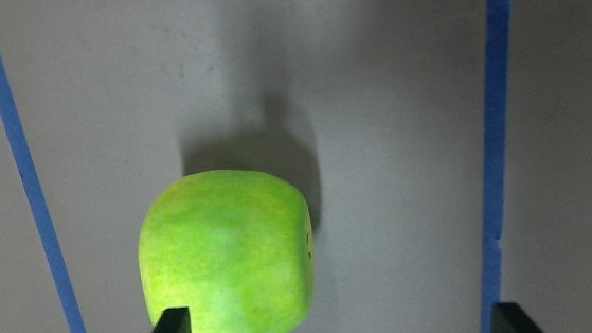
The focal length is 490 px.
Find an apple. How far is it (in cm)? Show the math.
Position in the image: (227, 235)
Opposite edges: (139, 264), (312, 264)
Size in pixels = 312 - 139 = 173 px
Real size ≈ 7.1 cm
Distance from the camera = focal length × real size / size in pixels = 490 × 7.1 / 173 = 20.1 cm
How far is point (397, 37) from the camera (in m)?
0.220
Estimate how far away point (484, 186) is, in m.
0.242
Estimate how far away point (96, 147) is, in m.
0.252
